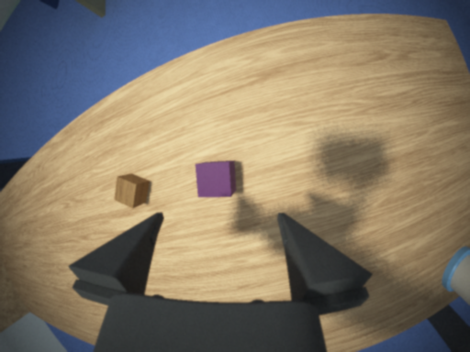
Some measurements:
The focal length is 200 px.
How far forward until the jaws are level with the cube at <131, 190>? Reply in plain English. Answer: Along the gripper's pointing direction, the cube at <131, 190> lies ahead of the fingertips by 93 mm.
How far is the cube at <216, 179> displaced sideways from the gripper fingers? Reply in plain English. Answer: The lateral move that lines the hand up with the cube at <216, 179> is 9 mm to the left.
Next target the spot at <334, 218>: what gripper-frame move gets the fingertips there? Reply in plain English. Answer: The hand-frame displacement from the fingertips to the spot at <334, 218> is 130 mm to the right, 76 mm down and 75 mm forward.
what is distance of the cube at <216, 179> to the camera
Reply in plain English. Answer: The cube at <216, 179> is at a depth of 203 mm.
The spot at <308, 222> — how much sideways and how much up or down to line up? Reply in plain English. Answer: For a straight-on approach to the spot at <308, 222>, shift the end effector 97 mm to the right and 82 mm down.
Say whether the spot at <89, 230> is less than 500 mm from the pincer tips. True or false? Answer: true
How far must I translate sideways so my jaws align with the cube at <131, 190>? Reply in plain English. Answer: The side-to-side move that centers the gripper on the cube at <131, 190> is 115 mm to the left.
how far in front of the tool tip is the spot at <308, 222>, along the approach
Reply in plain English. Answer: In the gripper's forward direction, the gap from the tips to the spot at <308, 222> measures 78 mm.
